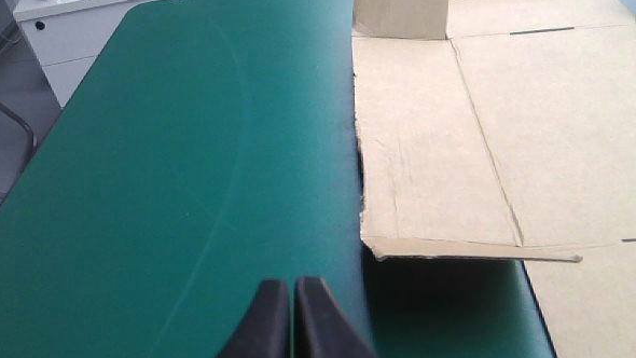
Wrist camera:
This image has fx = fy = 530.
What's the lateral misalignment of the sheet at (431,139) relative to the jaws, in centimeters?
11.9 centimeters right
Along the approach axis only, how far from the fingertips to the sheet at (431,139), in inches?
12.4 inches
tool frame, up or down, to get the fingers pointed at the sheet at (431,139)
down
